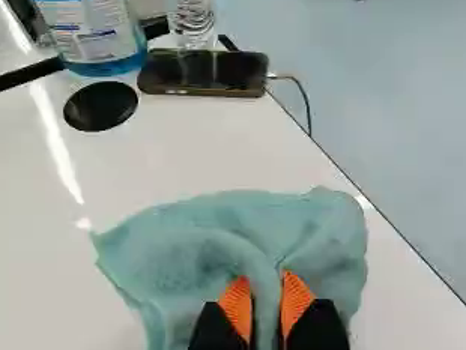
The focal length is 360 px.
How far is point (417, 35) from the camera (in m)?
1.854
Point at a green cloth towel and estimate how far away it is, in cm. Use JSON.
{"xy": [170, 259], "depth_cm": 16.5}
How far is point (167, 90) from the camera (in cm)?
44.6
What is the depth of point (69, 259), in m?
0.335
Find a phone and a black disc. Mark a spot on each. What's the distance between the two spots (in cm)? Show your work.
Phone: at (214, 72), depth ≈ 45.8 cm
Black disc: at (101, 105), depth ≈ 44.0 cm
Difference across the image ≈ 14.5 cm
Depth difference = 45.8 - 44.0 = 1.8 cm
Total distance = √(difference across the image² + depth difference²) = √(14.5² + 1.8²) = 14.6 cm
